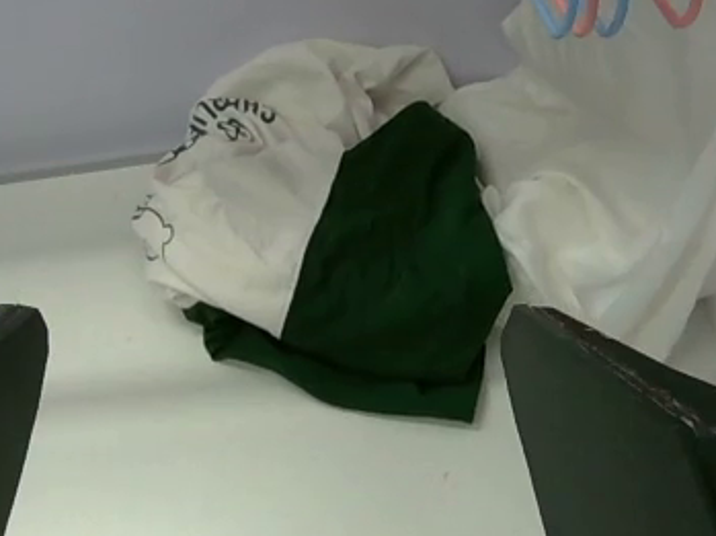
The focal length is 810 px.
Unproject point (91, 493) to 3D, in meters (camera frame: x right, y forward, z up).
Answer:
(-0.180, 0.541, -0.153)

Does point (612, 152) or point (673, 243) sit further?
point (612, 152)

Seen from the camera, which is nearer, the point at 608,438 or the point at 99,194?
the point at 608,438

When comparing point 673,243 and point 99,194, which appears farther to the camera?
point 99,194

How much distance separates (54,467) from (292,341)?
18.9 centimetres

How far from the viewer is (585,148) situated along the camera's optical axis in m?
0.632

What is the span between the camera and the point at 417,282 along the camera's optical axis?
0.573 metres

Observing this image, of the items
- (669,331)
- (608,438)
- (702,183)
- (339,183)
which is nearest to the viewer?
(608,438)

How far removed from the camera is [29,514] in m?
0.537

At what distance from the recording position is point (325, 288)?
57.8cm

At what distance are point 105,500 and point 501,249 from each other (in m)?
0.315

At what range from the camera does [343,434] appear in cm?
54.5

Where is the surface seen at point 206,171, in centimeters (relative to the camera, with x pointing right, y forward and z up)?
(-11.9, 62.5, 7.6)

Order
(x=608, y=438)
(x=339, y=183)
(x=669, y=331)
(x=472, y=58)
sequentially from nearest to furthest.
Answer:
(x=608, y=438), (x=669, y=331), (x=339, y=183), (x=472, y=58)

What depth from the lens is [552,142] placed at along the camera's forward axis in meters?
0.663

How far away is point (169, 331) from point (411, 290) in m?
0.195

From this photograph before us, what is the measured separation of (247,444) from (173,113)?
36.5 centimetres

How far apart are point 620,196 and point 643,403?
510mm

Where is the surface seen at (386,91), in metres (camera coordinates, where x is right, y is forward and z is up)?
(0.026, 0.746, 0.164)

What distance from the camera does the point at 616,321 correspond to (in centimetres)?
49.4

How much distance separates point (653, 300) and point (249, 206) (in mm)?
292

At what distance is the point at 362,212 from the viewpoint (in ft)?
2.002

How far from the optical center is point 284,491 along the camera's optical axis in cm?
52.4
